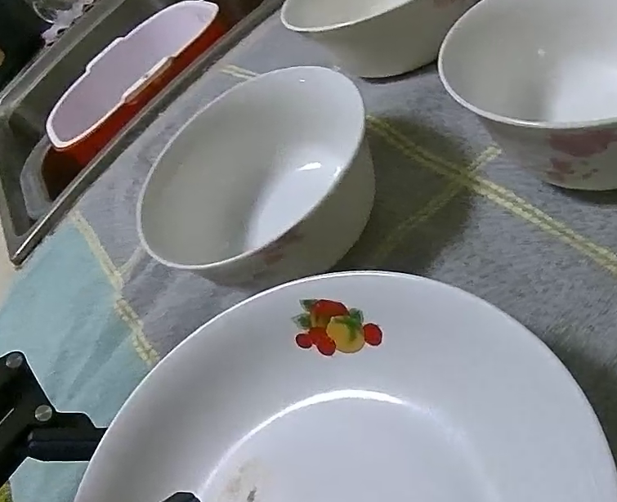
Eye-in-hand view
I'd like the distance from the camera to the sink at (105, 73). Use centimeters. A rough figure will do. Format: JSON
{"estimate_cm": 64}
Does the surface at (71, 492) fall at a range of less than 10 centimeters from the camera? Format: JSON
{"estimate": false}
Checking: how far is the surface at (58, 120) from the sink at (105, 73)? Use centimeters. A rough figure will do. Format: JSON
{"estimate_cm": 8}
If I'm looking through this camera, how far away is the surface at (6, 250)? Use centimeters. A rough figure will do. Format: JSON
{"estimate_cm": 50}
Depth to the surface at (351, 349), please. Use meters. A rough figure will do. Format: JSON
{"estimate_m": 0.18}
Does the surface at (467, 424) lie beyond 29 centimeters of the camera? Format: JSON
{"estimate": false}
